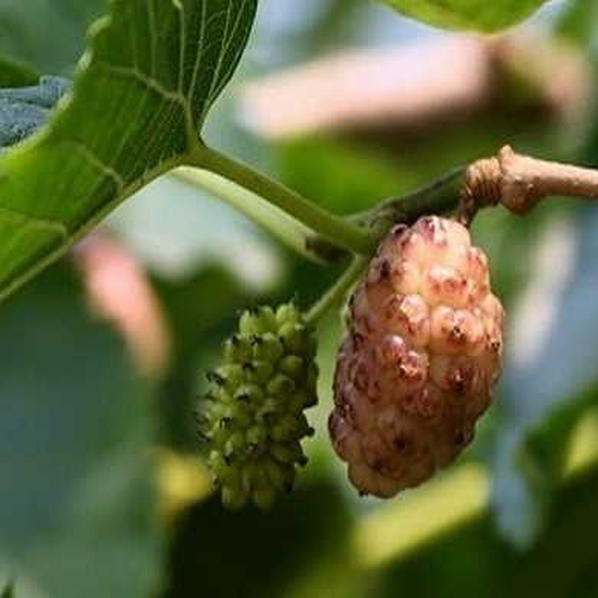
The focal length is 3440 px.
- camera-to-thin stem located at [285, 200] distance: 10.7 inches.
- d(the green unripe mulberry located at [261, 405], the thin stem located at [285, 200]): 0.7 inches.
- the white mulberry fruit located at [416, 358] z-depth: 10.3 inches.
